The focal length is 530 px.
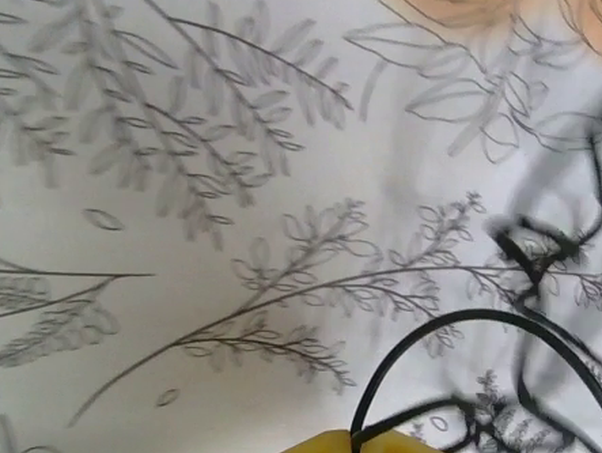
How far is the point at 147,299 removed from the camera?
0.094 meters

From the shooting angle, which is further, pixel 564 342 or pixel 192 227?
pixel 564 342

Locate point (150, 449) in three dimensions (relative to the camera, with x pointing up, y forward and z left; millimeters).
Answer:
(-41, 97, 28)

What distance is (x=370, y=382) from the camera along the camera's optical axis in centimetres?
10.7

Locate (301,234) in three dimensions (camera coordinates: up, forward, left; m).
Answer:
(-0.002, 0.100, 0.000)

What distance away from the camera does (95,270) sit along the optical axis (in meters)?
0.092

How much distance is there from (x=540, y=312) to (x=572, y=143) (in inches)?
1.50

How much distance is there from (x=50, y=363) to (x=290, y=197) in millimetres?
50

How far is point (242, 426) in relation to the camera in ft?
0.332

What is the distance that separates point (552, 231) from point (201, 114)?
0.078m

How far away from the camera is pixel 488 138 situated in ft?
0.351

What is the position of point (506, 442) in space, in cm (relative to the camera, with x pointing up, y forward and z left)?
(-5.1, 11.8, -4.8)

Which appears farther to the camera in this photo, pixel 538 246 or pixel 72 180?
pixel 538 246

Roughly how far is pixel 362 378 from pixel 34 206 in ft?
0.221

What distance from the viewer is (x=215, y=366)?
0.099 meters

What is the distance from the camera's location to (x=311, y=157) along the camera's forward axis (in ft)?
0.323

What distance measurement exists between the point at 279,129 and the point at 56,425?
2.54 inches

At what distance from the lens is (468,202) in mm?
108

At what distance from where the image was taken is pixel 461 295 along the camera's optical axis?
0.360 feet

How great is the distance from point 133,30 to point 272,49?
0.074 feet
